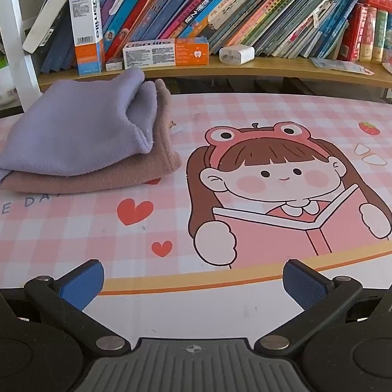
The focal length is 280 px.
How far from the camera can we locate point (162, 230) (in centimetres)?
23.3

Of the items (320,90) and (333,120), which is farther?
(320,90)

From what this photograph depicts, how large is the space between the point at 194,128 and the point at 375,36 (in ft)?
1.759

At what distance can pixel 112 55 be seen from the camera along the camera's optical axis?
0.453 m

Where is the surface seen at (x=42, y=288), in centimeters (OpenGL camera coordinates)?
(-4.7, -2.8, -7.3)

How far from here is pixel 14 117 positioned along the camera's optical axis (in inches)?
16.81

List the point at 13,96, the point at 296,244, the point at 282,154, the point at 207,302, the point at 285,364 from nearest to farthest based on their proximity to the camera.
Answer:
the point at 285,364 → the point at 207,302 → the point at 296,244 → the point at 282,154 → the point at 13,96

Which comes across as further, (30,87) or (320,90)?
(320,90)

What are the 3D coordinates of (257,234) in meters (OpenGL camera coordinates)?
(0.051, -0.031, -0.227)

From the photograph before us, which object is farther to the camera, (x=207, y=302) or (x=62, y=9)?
(x=62, y=9)

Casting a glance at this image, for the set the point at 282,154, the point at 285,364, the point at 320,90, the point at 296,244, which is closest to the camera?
the point at 285,364

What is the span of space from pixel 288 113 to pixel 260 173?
0.517ft

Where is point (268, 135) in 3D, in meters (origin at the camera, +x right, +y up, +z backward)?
(0.092, 0.077, -0.339)

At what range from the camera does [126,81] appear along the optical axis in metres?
0.331

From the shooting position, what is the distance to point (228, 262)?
0.208 metres

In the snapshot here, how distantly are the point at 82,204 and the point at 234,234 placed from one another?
14.7cm

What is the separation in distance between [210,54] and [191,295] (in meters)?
0.433

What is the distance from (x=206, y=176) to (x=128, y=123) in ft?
0.307

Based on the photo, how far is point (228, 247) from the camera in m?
0.218

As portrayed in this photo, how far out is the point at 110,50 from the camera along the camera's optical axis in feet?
1.477

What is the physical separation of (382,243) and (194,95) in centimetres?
34.7

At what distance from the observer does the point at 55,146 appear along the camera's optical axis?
253 millimetres

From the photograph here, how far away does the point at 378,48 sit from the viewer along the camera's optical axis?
499 mm
